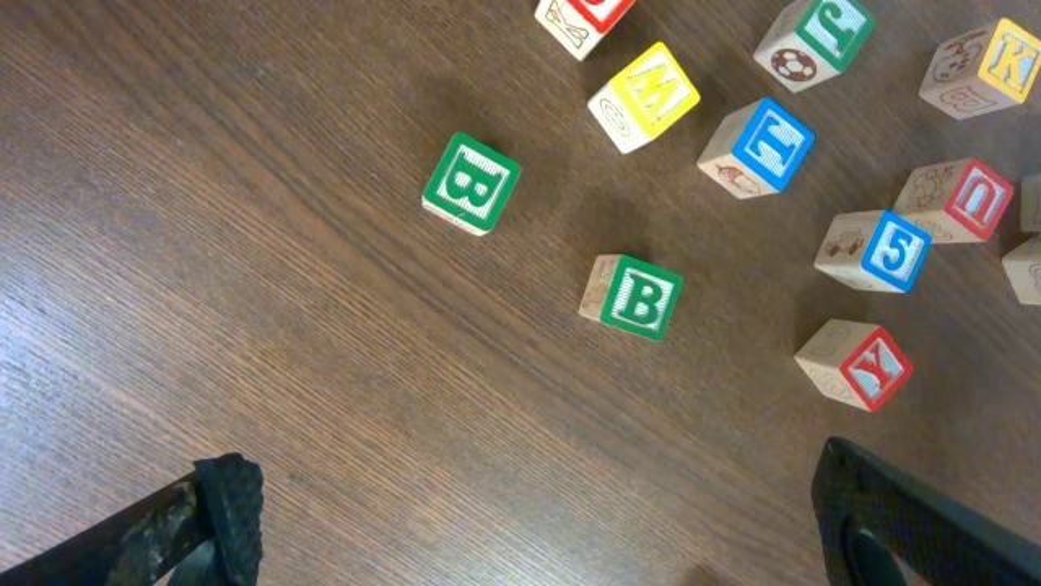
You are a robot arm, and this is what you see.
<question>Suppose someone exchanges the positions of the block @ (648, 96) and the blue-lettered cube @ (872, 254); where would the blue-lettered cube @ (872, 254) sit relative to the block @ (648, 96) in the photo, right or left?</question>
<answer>left</answer>
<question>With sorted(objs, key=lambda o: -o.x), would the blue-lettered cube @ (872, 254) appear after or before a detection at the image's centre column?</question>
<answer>before</answer>
